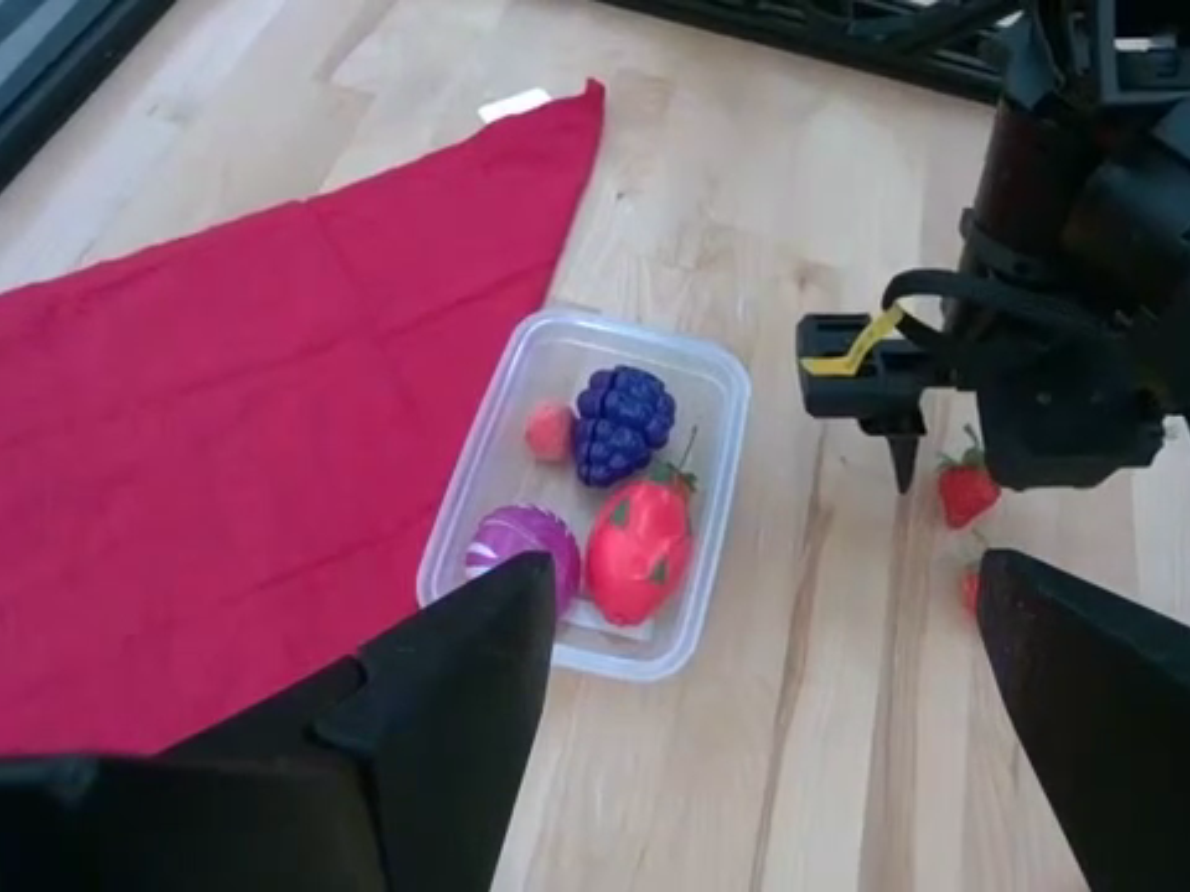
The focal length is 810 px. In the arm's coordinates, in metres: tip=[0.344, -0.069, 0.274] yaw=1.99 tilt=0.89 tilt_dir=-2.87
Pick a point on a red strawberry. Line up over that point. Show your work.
Red strawberry: pixel (968, 486)
Going straight down, the gripper lands at: (616, 818)
Error right in the image: about 0.176 m
Error up in the image: about 0.160 m
Image right, in the arm's axes = (cos(yaw), sin(yaw)) = (cos(1.99), sin(1.99)) = (-0.407, 0.913)
Image up, in the arm's axes = (-sin(yaw), cos(yaw)) = (-0.913, -0.407)
Move = error right * image right + error up * image up = 0.176 * (-0.407, 0.913) + 0.160 * (-0.913, -0.407) = (-0.218, 0.096) m
Target = tip + move = (0.344, -0.069) + (-0.218, 0.096) = (0.126, 0.027) m
Distance to move = sqrt((-0.218)^2 + 0.096^2) = 0.238 m
Lined up before the move (within 0.02 m)? 0.238 >= 0.02, so no
